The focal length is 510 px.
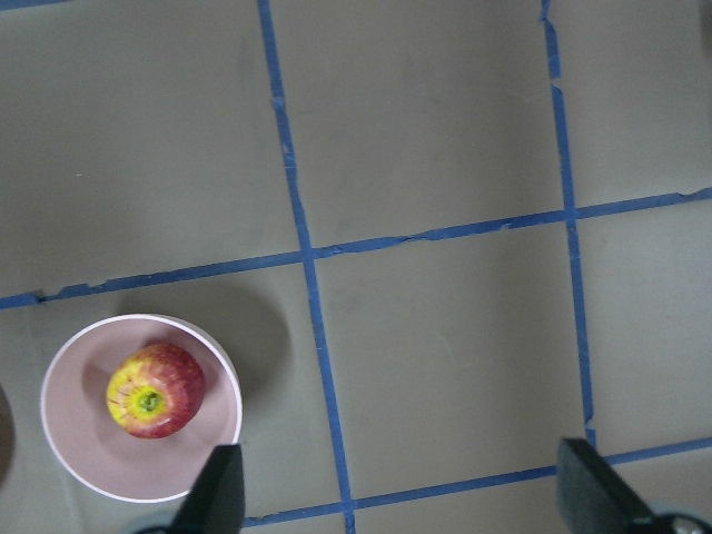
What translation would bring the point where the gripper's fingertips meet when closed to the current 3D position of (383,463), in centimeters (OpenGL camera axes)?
(0.8, -12.5, -31.5)

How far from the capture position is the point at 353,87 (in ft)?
1.41

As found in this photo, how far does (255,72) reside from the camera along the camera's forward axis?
425 millimetres

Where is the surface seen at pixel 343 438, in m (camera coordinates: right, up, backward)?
(-0.018, -0.160, -0.470)

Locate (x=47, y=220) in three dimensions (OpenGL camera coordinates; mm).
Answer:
(-265, 36, -431)

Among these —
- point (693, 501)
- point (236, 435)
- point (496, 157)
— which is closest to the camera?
point (236, 435)

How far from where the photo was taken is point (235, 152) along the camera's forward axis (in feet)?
1.42

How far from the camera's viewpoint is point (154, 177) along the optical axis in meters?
0.43

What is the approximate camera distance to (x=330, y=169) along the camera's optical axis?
43.8 centimetres

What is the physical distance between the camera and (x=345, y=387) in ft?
1.52

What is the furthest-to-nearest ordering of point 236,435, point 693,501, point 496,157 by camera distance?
1. point 693,501
2. point 496,157
3. point 236,435

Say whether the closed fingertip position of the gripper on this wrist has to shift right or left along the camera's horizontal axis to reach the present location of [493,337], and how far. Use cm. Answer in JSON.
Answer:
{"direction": "right", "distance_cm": 10.7}

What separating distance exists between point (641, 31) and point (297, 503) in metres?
0.52

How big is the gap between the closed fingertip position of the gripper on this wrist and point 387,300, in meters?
0.30

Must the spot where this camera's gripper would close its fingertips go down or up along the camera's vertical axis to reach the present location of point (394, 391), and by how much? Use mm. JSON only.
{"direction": "down", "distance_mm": 56}

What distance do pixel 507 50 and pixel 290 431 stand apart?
15.08 inches

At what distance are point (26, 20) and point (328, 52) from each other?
24.4 centimetres

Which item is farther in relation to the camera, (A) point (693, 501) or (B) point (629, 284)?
(A) point (693, 501)

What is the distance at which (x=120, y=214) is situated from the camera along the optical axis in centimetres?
43.4

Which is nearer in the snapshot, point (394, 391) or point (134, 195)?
point (134, 195)

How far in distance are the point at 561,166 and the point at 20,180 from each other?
0.46 meters

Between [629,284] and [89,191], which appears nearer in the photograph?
[89,191]

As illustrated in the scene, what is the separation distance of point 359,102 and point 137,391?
29.2 centimetres

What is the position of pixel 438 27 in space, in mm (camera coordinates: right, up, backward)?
(64, 197, -428)

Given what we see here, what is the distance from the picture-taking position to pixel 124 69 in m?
0.42

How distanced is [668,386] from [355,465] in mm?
302

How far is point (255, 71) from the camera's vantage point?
42.5cm
